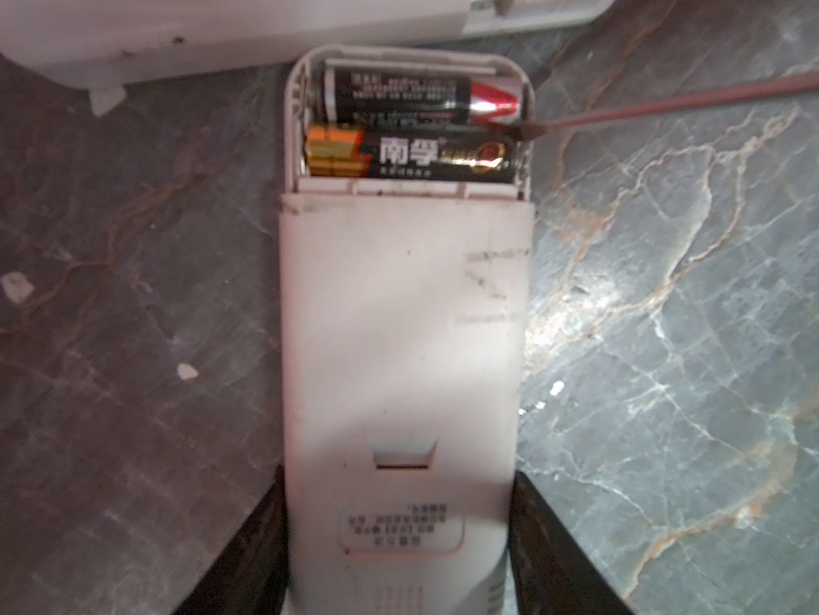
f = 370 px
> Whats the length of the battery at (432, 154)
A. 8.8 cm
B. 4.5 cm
B.
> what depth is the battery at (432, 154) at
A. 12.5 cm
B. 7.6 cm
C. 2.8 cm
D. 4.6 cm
B.
